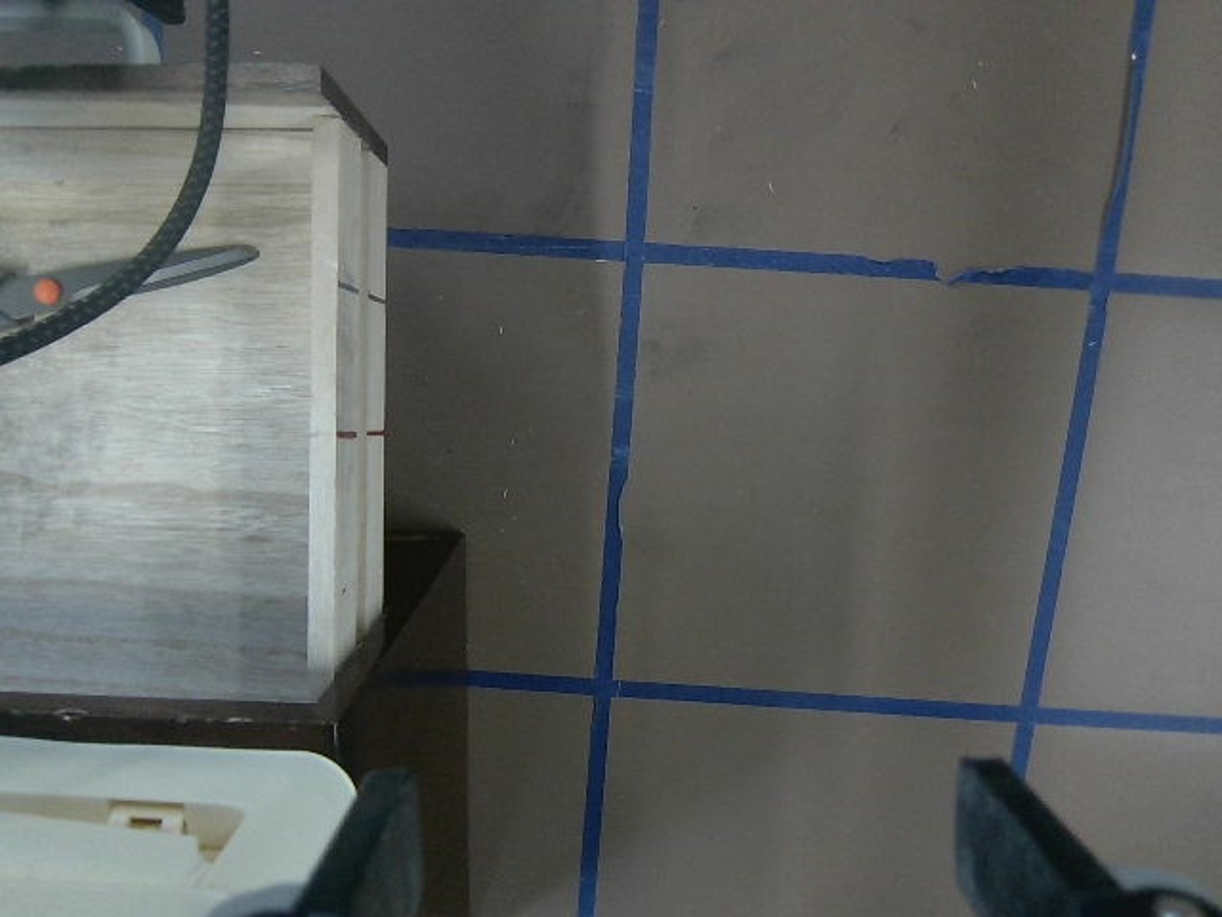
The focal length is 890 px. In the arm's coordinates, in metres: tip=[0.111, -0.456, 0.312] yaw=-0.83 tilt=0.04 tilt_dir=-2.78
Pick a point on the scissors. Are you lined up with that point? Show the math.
Scissors: pixel (27, 295)
Going straight down, the gripper lands at: (650, 487)
Offset right in the image ≈ -0.246 m
Offset up in the image ≈ 0.103 m
Image right, in the arm's axes = (cos(yaw), sin(yaw)) = (cos(-0.83), sin(-0.83)) = (0.675, -0.738)
Image up, in the arm's axes = (-sin(yaw), cos(yaw)) = (0.738, 0.675)
Move = offset right × image right + offset up × image up = -0.246 × (0.675, -0.738) + 0.103 × (0.738, 0.675) = (-0.090, 0.251) m
New position = tip + move = (0.111, -0.456) + (-0.090, 0.251) = (0.021, -0.205) m
Distance to move = √((-0.090)² + 0.251²) = 0.267 m
Lined up (within 0.02 m)? 0.267 ≥ 0.02, so no
